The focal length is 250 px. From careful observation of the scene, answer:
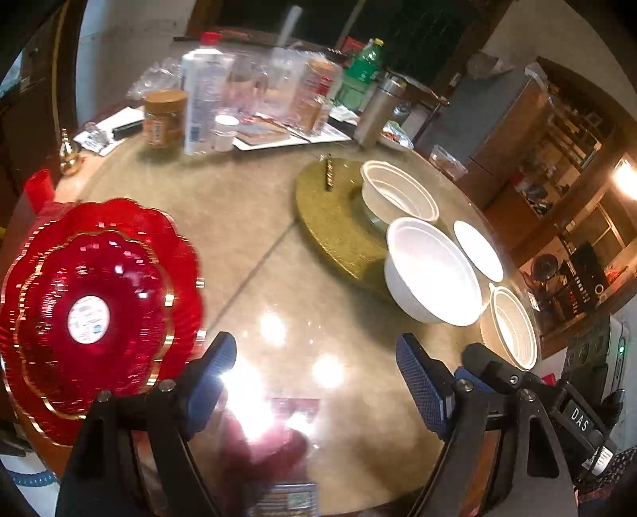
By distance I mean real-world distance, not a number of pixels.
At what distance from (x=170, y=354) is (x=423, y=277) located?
1.004 feet

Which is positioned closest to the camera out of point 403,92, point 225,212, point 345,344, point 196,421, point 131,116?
point 196,421

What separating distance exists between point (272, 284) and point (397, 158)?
22.82 inches

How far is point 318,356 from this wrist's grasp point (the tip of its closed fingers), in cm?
12.0

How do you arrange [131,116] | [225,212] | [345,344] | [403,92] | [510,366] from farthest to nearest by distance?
[403,92] → [131,116] → [225,212] → [345,344] → [510,366]

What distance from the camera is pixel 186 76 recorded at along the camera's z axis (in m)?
0.245

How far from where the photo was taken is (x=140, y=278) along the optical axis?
156mm

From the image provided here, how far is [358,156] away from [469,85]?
5.120 ft

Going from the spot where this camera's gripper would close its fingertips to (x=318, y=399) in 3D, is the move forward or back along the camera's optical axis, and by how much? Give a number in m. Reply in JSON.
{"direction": "forward", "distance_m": 0.080}

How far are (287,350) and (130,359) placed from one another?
0.146m

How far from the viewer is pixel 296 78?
370 mm

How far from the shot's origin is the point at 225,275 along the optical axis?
0.249 metres

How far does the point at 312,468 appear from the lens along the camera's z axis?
16.7 centimetres

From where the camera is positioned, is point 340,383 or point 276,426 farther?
point 340,383

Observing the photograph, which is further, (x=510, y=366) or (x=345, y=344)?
(x=345, y=344)

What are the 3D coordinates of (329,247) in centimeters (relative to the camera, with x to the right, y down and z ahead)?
(1.7, -2.6, 29.9)

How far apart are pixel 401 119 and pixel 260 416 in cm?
162.5

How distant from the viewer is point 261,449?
163mm

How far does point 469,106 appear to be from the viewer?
3.815 ft

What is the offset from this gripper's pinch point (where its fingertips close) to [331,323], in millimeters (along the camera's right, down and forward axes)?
(18, 25, 134)

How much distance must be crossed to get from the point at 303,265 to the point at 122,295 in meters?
0.203

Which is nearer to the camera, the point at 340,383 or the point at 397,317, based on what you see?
the point at 340,383

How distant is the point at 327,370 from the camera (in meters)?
0.232

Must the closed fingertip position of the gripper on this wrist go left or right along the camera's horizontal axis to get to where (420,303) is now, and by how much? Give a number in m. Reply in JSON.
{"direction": "right", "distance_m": 0.098}

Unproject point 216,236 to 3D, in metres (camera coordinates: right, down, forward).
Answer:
(-0.117, -0.039, 0.272)

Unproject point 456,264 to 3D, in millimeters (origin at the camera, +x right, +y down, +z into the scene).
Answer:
(192, -6, 297)

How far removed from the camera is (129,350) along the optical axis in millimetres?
129
